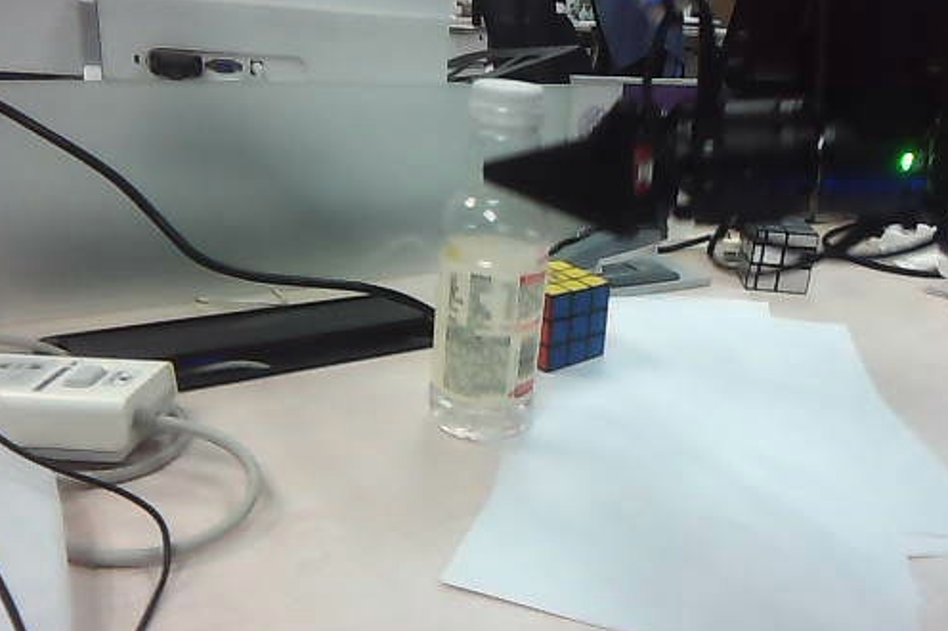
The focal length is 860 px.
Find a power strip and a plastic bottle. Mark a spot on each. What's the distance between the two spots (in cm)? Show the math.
Power strip: at (73, 408), depth: about 42.3 cm
Plastic bottle: at (494, 255), depth: about 46.9 cm
Difference across the image: about 21.6 cm
Depth difference = 46.9 - 42.3 = 4.6 cm
Total distance = sqrt(difference across the image^2 + depth difference^2) = sqrt(21.6^2 + 4.6^2) = 22.1 cm
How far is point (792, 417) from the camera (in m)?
0.567
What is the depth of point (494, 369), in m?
0.489
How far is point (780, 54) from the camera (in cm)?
115.3
